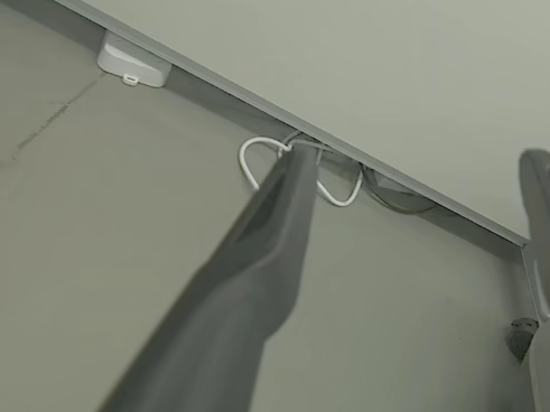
From the viewpoint, the spot at pixel 397,214 is farther than the spot at pixel 138,228 by approximately 20.9 cm.
In camera coordinates, the spot at pixel 539,10 has a depth of 61.6 cm.
Judging by eye, the spot at pixel 198,26 is 76.1 cm from the camera.
The spot at pixel 539,10 lies at a distance from the spot at pixel 397,214 of about 41.3 cm.
